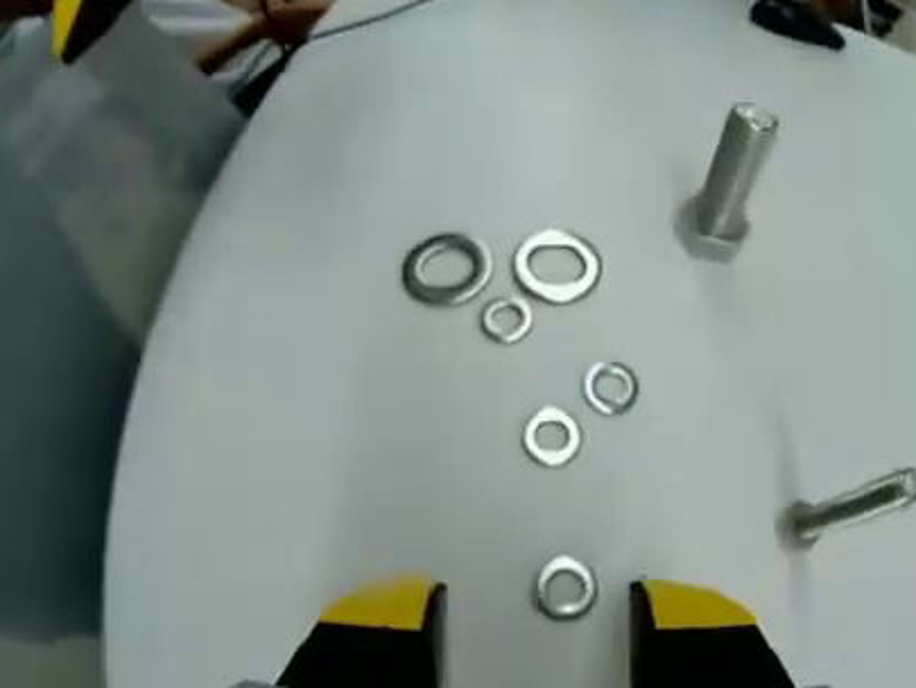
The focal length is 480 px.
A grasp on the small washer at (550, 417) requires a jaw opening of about 18 mm.
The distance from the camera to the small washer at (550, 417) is 155 mm.
